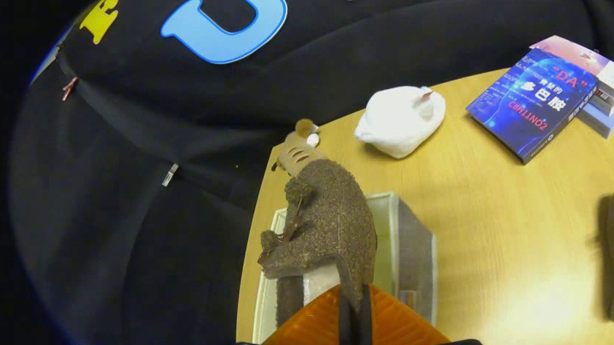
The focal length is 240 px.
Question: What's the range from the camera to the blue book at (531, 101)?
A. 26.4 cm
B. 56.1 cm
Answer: A

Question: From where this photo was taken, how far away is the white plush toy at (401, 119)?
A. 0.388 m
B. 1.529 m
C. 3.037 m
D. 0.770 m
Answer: A

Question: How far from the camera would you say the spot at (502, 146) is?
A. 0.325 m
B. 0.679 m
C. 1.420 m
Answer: A

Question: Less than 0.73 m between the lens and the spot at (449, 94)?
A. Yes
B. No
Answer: A

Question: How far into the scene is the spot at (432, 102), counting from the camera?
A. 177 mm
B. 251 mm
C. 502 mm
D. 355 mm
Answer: D

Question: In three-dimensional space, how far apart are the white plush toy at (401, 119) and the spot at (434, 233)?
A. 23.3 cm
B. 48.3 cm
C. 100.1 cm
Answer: A

